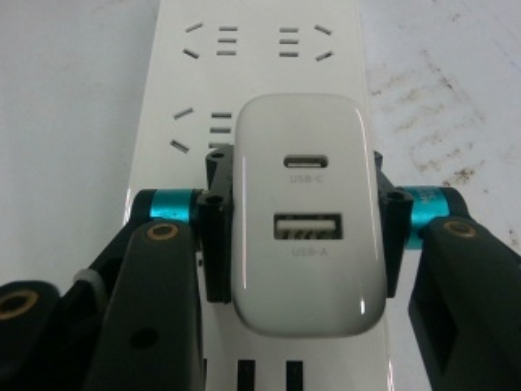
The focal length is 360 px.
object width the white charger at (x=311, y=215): 3.3 cm.
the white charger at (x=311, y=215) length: 5.8 cm.
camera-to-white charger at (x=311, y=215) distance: 8.1 cm.
